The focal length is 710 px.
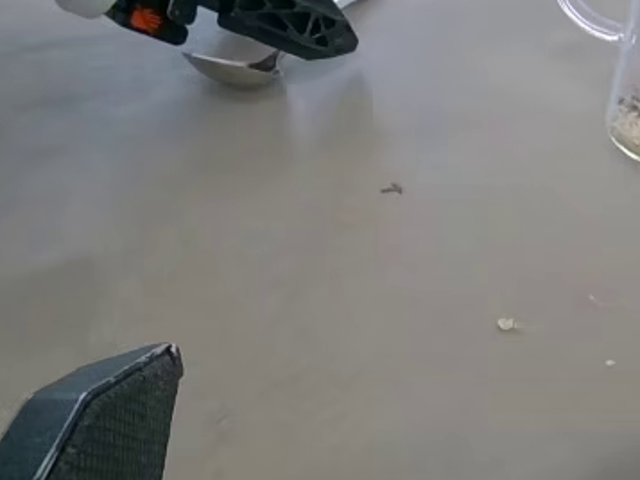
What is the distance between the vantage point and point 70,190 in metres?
0.30

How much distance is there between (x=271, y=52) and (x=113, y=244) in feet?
0.44

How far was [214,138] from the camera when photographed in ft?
1.04

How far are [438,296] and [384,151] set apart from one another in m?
0.09

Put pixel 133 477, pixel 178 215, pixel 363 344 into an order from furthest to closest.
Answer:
pixel 178 215, pixel 363 344, pixel 133 477

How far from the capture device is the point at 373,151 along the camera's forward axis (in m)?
0.30

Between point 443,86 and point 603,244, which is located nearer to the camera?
point 603,244

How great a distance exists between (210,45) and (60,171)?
0.11 meters

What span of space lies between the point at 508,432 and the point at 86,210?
185 mm

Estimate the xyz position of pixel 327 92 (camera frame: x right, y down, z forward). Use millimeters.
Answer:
(4, -68, 337)

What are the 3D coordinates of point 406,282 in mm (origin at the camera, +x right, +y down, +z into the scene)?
(29, 14, 234)

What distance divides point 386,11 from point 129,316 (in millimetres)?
239

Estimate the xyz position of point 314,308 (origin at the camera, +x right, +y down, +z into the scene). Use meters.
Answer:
(-0.001, 0.023, 0.230)

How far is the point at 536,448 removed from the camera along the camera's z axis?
0.18 metres

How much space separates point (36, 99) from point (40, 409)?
0.31 meters

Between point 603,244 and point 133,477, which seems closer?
point 133,477

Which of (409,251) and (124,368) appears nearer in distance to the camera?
(124,368)

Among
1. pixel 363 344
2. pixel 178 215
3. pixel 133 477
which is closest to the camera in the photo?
pixel 133 477

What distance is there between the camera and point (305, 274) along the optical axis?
0.797 ft

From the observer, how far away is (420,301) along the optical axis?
0.23 m

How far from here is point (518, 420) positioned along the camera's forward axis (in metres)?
0.19

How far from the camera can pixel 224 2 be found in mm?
318

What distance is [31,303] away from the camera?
248 millimetres
